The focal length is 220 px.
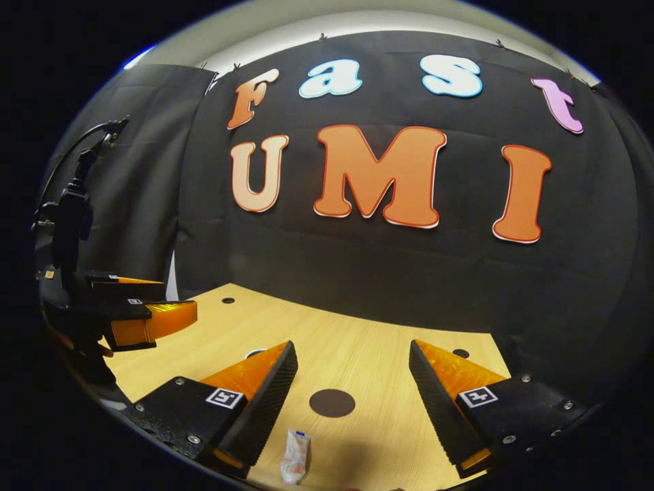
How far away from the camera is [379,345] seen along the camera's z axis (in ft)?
1.709

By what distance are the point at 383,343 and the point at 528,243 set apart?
0.545m

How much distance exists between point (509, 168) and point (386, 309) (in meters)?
0.643

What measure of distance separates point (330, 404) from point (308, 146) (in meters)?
0.808

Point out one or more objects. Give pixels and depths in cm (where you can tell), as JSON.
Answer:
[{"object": "dark round coaster", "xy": [332, 402], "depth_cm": 31.1}, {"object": "toothpaste", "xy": [296, 457]}]

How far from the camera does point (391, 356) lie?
466 mm

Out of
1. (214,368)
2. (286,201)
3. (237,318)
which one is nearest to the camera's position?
(214,368)

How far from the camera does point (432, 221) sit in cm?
55.9

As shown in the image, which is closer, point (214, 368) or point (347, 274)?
point (214, 368)

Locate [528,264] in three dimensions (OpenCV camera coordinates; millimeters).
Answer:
(599, 61, 441)

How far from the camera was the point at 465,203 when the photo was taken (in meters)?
0.505

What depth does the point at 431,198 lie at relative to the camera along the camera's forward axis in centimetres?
54.6

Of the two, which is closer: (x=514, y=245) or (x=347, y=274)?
(x=514, y=245)

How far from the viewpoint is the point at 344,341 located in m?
0.541

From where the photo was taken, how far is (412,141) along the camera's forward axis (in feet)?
1.728

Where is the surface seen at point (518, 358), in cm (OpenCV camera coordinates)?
(69.0, 47.4, 45.8)

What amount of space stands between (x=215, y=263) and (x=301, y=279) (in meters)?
0.463

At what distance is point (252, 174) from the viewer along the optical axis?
80.5 centimetres
